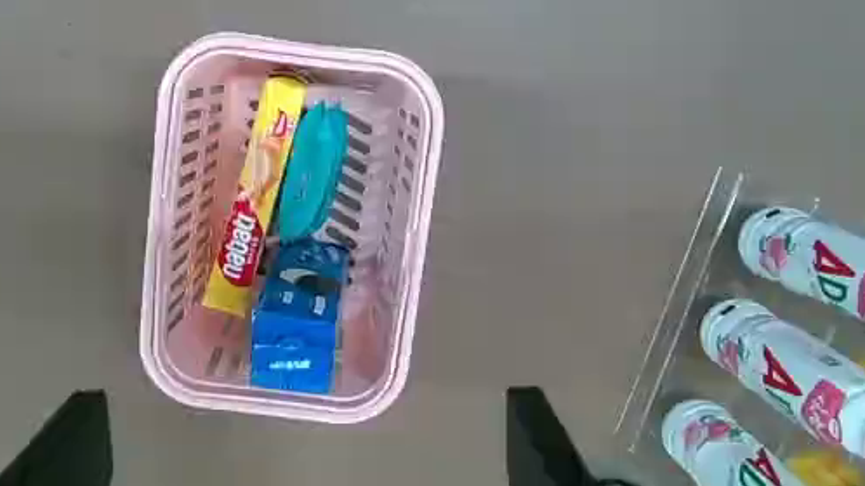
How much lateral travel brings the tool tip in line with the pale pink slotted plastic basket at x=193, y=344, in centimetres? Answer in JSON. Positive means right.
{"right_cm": -12.2}
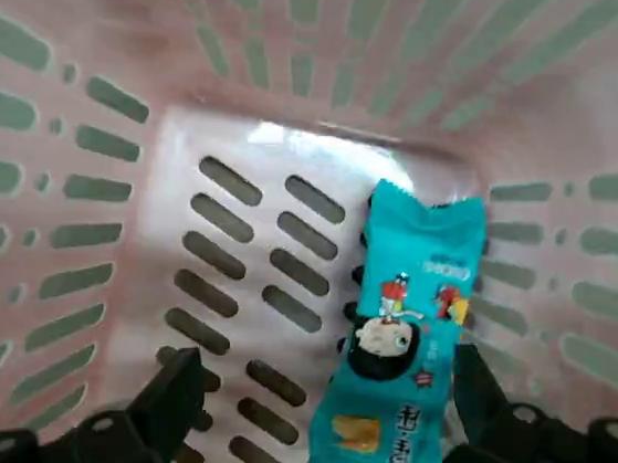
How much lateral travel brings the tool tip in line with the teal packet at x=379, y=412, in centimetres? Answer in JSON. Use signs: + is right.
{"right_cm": 1.8}
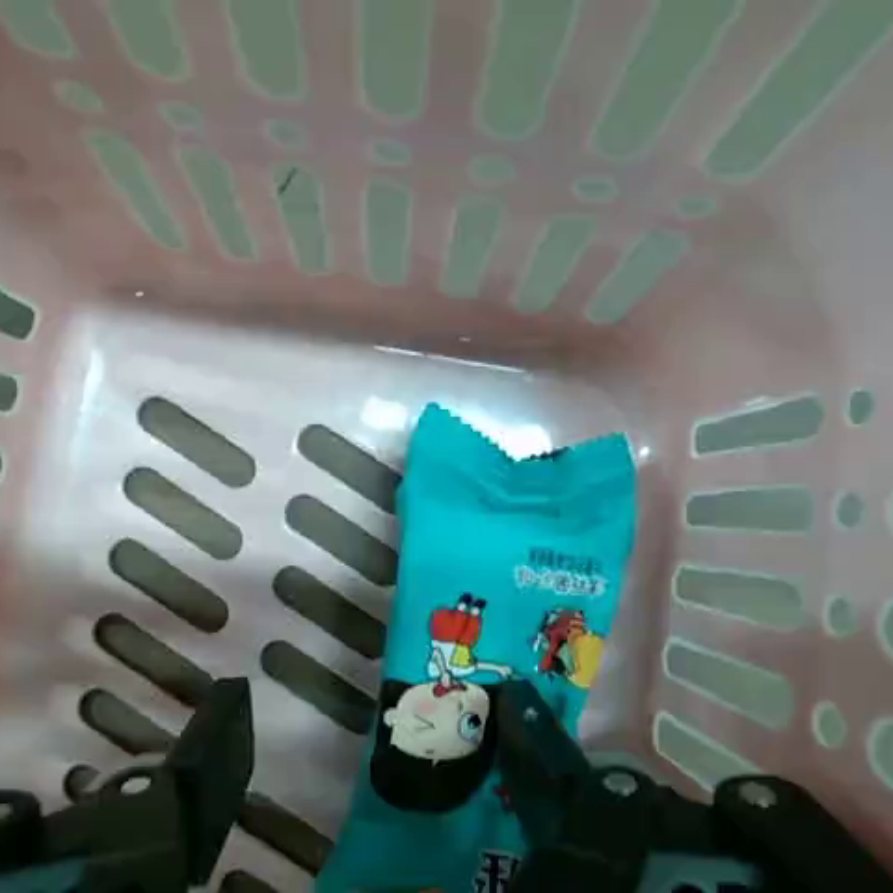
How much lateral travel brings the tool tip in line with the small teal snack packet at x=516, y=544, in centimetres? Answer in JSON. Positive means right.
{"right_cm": 2.8}
